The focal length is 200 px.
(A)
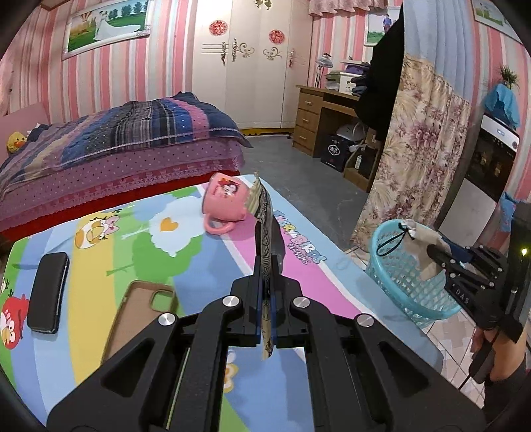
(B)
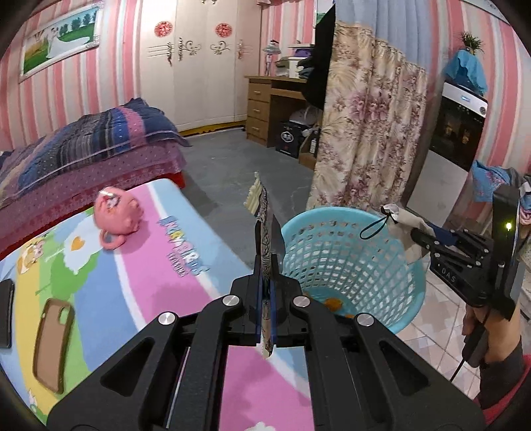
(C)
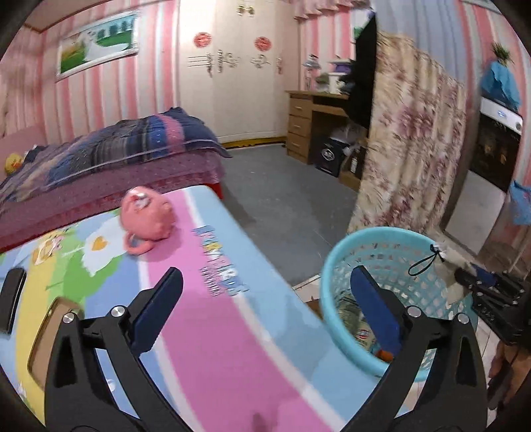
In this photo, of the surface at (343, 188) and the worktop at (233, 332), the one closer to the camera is the worktop at (233, 332).
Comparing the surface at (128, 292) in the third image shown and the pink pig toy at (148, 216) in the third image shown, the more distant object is the pink pig toy at (148, 216) in the third image shown.
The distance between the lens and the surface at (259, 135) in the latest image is 253.5 centimeters.
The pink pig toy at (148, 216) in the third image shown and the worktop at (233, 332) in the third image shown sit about 18.9 centimeters from each other.
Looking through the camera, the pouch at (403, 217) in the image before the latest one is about 21.5 centimeters away.
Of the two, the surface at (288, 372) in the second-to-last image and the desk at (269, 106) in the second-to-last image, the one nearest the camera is the surface at (288, 372) in the second-to-last image.
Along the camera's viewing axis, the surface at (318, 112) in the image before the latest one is 141.1 centimeters out.
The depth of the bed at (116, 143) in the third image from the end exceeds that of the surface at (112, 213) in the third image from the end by 43.1 centimeters.
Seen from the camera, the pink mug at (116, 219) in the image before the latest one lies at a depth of 25.8 centimeters.
